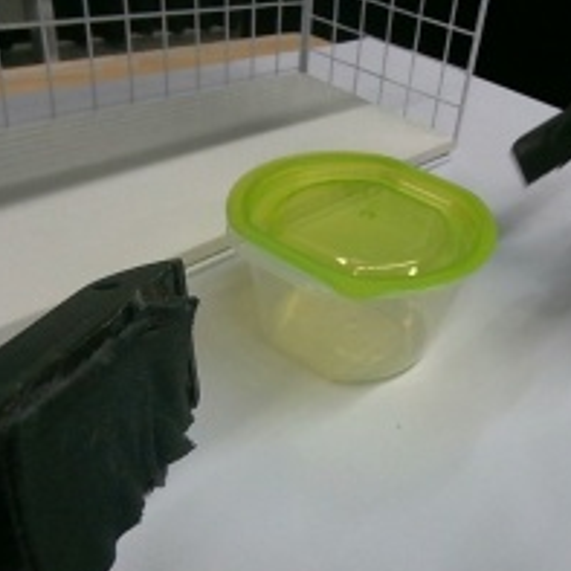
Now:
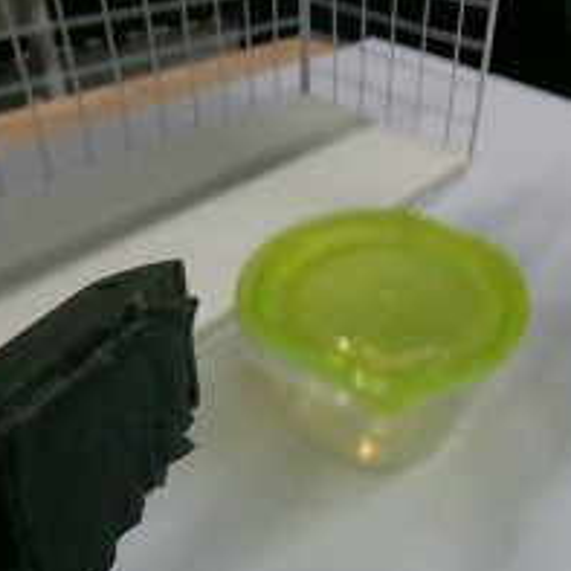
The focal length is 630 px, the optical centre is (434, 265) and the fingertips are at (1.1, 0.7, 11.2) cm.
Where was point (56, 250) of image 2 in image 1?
[58, 176]
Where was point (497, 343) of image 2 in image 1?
[464, 262]
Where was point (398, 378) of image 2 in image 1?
[374, 280]
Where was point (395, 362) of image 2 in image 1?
[371, 269]
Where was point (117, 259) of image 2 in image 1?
[116, 188]
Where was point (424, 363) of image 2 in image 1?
[397, 269]
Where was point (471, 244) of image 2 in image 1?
[446, 187]
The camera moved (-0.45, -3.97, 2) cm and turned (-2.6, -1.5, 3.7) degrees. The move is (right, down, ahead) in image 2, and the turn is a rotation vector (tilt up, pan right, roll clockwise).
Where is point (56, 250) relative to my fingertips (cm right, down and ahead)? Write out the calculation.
Match in image 1: (58, 176)
Lens distortion: small
Corrected for the turn = (58, 176) rotated by (2.6, 1.5, -3.7) degrees = (72, 172)
Disparity in y = 172 - 250 = -78 px
Pixels from centre = 172 - 265 = -93 px
Depth = (focal length * move down - pixels from centre * move ahead) / disparity = (630 * (-3.97) - (-93) * 2) / (-78) = (-2501.1 - (-186)) / (-78) = -2315.1 / (-78) = 29.7 cm
Right of the camera = (x - centre x) * depth / focal length = (56 - 434) * 29.7 / 630 = -17.8 cm
Down from the camera = (y - centre y) * depth / focal length = (250 - 265) * 29.7 / 630 = -0.7 cm
Offset = (right, down, depth) - fingertips = (-17.8, -0.7, 29.7) - (1.1, 0.7, 11.2) = (-18.9, -1.4, 18.5) cm
Would closing now pinch that exact spot? no
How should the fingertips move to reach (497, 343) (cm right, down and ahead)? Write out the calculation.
Match in image 1: (464, 262)
Lens distortion: small
Corrected for the turn = (464, 262) rotated by (2.6, 1.5, -3.7) degrees = (479, 231)
Disparity in y = 231 - 343 = -112 px
Pixels from centre = 231 - 265 = -34 px
Depth = (focal length * move down - pixels from centre * move ahead) / disparity = (630 * (-3.97) - (-34) * 2) / (-112) = (-2501.1 - (-68)) / (-112) = -2433.1 / (-112) = 21.7 cm
Right of the camera = (x - centre x) * depth / focal length = (497 - 434) * 21.7 / 630 = 2.2 cm
Down from the camera = (y - centre y) * depth / focal length = (343 - 265) * 21.7 / 630 = 2.7 cm
Offset = (right, down, depth) - fingertips = (2.2, 2.7, 21.7) - (1.1, 0.7, 11.2) = (1.1, 2.0, 10.5) cm
Would closing now pinch that exact spot? no
